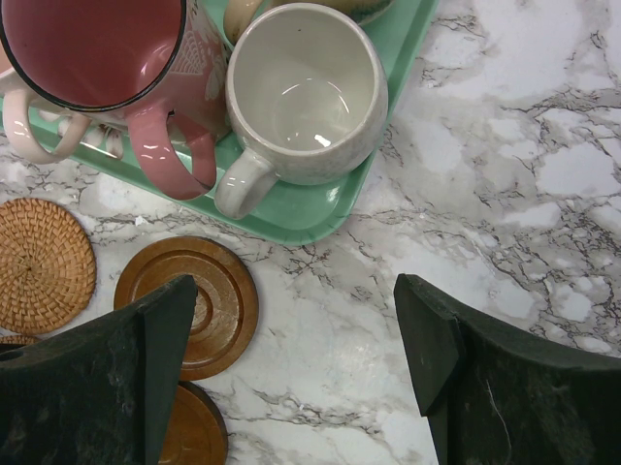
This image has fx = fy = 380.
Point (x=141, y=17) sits 24 centimeters from the camera.
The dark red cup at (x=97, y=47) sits 22 centimeters from the camera.
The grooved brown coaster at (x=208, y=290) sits 29 centimeters from the camera.
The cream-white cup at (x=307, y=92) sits 27 centimeters from the camera.
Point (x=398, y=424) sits 29 centimeters from the camera.
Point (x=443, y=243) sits 28 centimeters from the camera.
